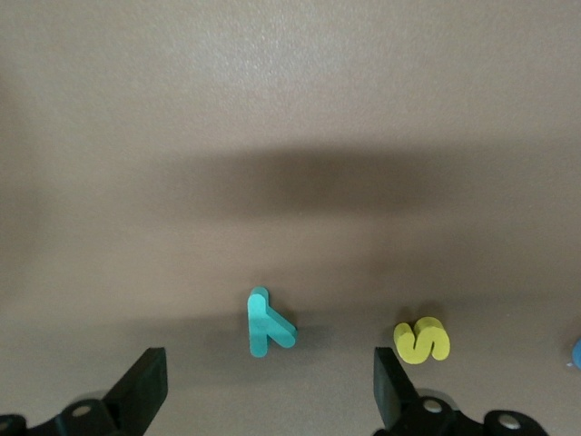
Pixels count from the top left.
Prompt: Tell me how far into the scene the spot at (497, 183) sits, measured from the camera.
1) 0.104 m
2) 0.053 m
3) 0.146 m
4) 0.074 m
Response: 3)

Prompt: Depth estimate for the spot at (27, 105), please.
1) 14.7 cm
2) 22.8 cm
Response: 1)

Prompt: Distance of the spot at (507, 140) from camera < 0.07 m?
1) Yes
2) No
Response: 2)

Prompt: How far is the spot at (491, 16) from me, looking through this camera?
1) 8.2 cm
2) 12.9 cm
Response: 2)

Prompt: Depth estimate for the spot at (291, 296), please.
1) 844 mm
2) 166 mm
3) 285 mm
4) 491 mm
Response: 2)

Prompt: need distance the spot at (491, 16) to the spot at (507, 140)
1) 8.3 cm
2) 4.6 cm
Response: 2)

